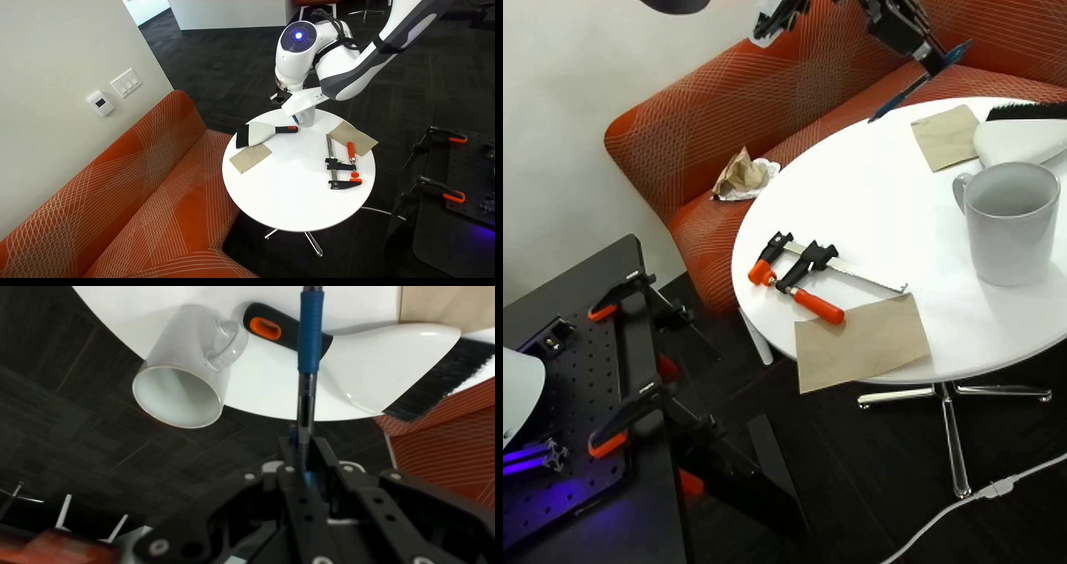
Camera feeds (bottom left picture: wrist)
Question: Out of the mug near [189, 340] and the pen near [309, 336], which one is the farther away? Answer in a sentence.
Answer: Between the mug near [189, 340] and the pen near [309, 336], the more distant from the lens is the mug.

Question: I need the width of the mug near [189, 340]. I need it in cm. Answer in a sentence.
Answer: Measured across, the mug near [189, 340] comes to 8.3 centimeters.

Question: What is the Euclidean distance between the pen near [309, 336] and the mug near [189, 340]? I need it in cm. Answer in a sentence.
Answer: The estimated distance from the mug near [189, 340] to the pen near [309, 336] is 17.3 centimeters.

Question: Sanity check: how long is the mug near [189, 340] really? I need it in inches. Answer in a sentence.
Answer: Physically, the mug near [189, 340] is about 5.5 inches in length.

